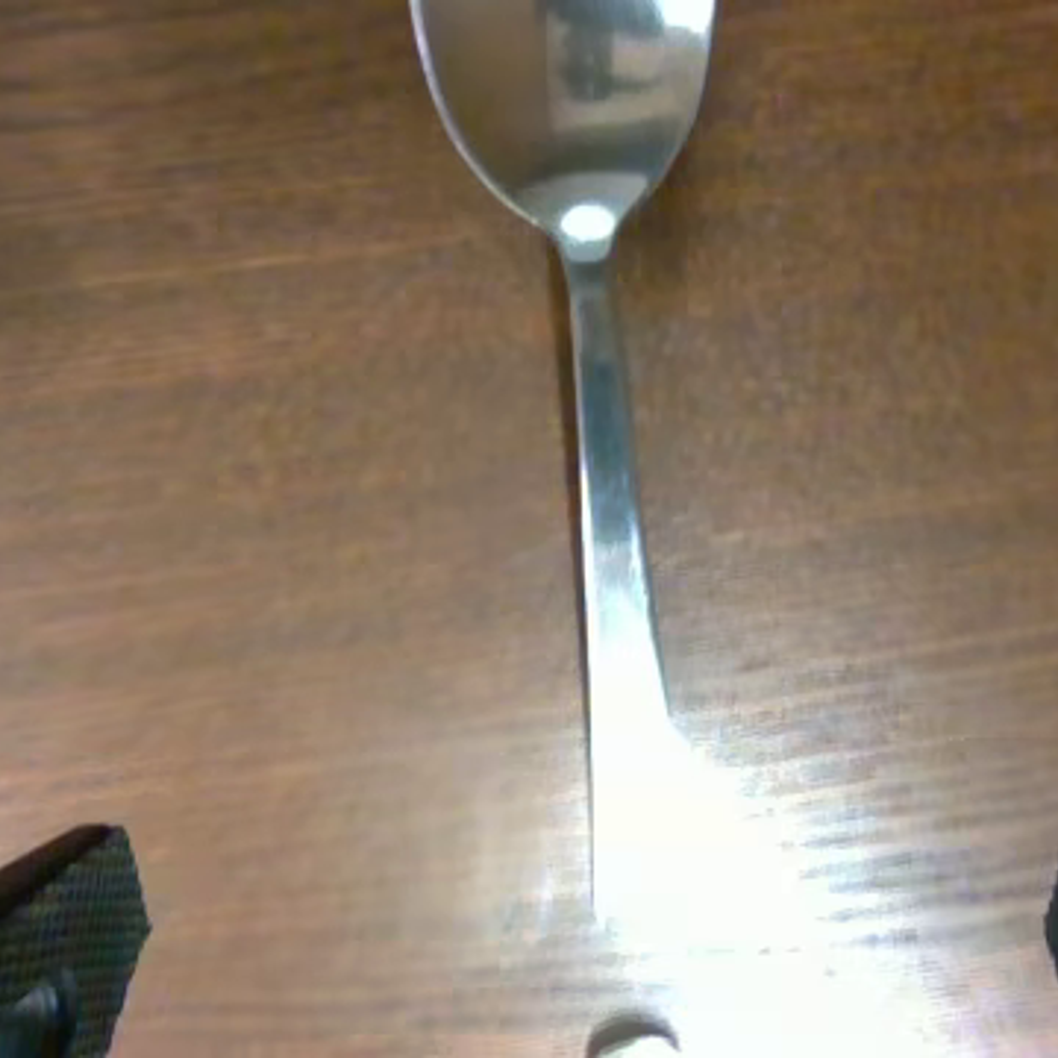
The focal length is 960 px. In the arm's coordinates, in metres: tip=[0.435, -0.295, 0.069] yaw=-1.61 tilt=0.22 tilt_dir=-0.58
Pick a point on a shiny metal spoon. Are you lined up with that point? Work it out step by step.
Shiny metal spoon: pixel (565, 74)
Going straight down, the gripper lands at: (538, 631)
Gap right in the picture ~ 0.004 m
Gap up in the picture ~ 0.085 m
Picture right, in the arm's axes = (cos(yaw), sin(yaw)) = (cos(-1.61), sin(-1.61)) = (-0.039, -0.999)
Picture up, in the arm's axes = (-sin(yaw), cos(yaw)) = (0.999, -0.039)
Move = gap right * picture right + gap up * picture up = 0.004 * (-0.039, -0.999) + 0.085 * (0.999, -0.039) = (0.085, -0.007) m
Target = tip + move = (0.435, -0.295) + (0.085, -0.007) = (0.520, -0.302) m
Distance to move = sqrt(0.085**2 + (-0.007)**2) = 0.085 m
Lined up (within 0.02 m)? 0.085 >= 0.02, so no
